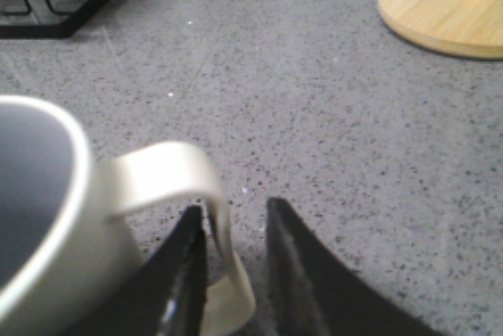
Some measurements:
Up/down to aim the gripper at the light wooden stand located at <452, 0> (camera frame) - Up.
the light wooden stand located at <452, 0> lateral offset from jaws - 0.140 metres right.
